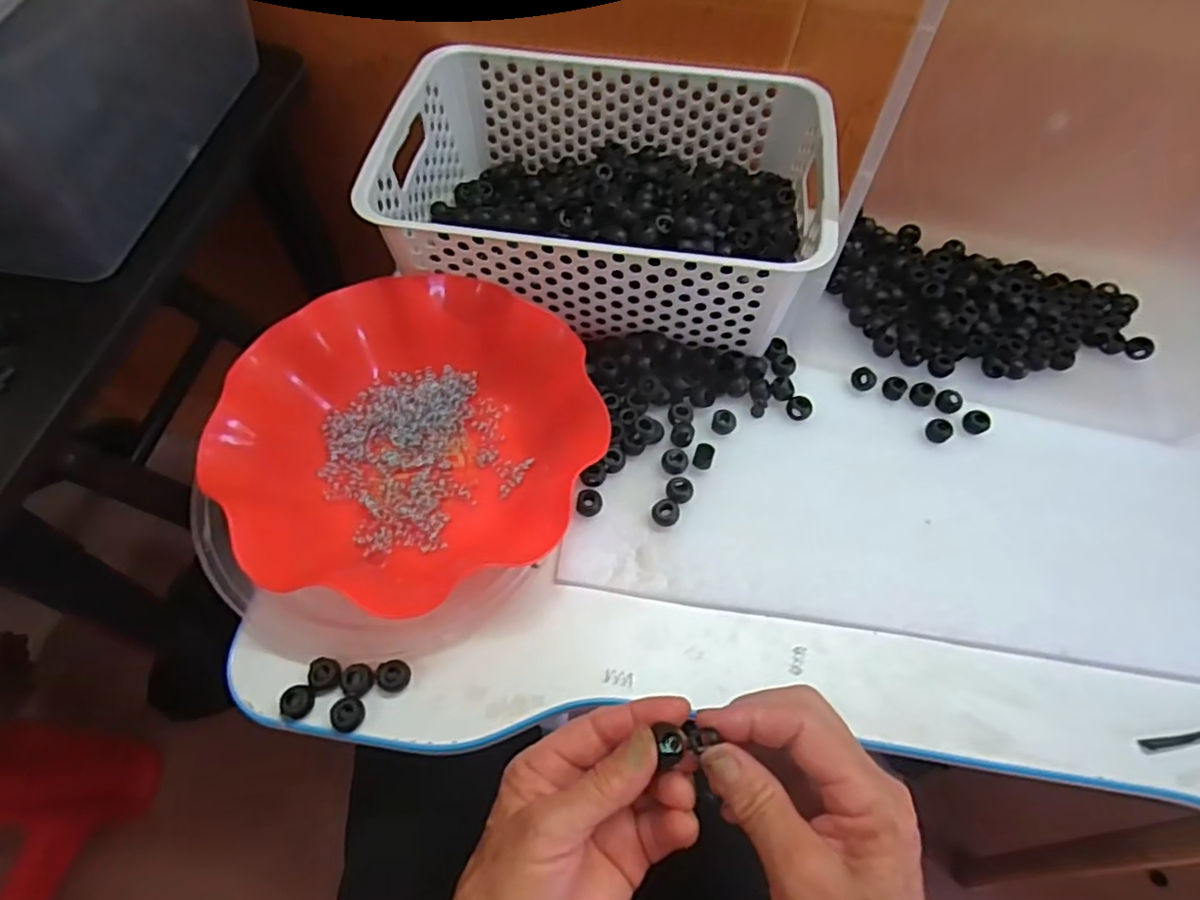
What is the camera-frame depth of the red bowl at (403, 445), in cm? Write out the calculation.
Opposite edges: (197, 448), (608, 445)
True span parallel to the image plane ≈ 26.2 cm
Span in the image = √((608 - 197)² + (448 - 445)²) = 411 px
Focal length ≈ 650 px
Depth = focal length · true span / span in the image = 650 · 26.2 / 411 = 41.4 cm
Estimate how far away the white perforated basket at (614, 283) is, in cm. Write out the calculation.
Opposite edges: (358, 169), (839, 222)
True span parallel to the image plane ≈ 36.5 cm
Span in the image = √((839 - 358)² + (222 - 169)²) = 484 px
Depth = focal length · true span / span in the image = 650 · 36.5 / 484 = 49.0 cm
